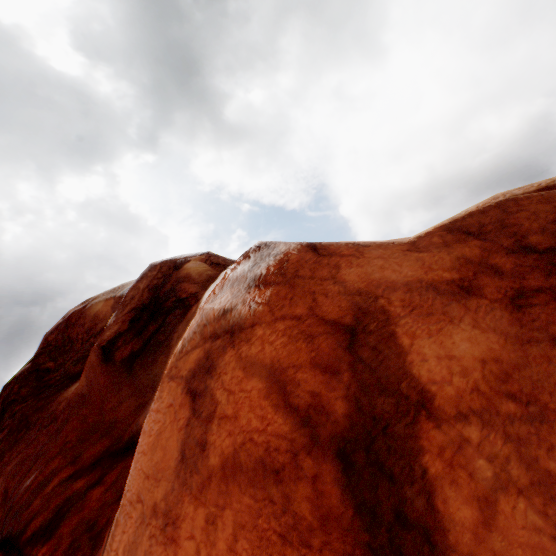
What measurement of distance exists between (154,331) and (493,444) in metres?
6.42

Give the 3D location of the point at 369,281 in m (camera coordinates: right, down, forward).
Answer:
(1.06, 0.04, 3.65)

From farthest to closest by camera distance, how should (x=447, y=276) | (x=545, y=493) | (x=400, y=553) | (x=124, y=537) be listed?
(x=447, y=276)
(x=124, y=537)
(x=545, y=493)
(x=400, y=553)

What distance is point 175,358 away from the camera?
12.5 ft

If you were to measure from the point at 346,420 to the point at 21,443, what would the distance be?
8.37 meters

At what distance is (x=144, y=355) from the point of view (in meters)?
6.77

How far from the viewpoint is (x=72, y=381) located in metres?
8.83

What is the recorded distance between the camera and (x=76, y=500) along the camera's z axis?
484cm

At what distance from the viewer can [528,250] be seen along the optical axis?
3.79 metres

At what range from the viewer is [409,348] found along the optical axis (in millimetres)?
2813

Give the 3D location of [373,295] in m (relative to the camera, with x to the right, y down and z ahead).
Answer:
(1.04, 0.19, 3.44)

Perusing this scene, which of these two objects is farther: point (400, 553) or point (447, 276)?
point (447, 276)

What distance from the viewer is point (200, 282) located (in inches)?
293

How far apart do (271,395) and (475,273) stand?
2859mm

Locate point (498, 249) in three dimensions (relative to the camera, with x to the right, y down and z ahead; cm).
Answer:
(278, -36, 392)

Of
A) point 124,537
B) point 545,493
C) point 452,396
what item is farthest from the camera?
point 124,537

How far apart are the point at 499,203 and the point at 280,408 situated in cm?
403

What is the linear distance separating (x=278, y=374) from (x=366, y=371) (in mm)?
757

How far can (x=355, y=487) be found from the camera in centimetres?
201

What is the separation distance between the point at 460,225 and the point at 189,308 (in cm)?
523

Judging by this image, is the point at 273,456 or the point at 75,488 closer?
the point at 273,456

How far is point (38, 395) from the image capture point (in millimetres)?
9249
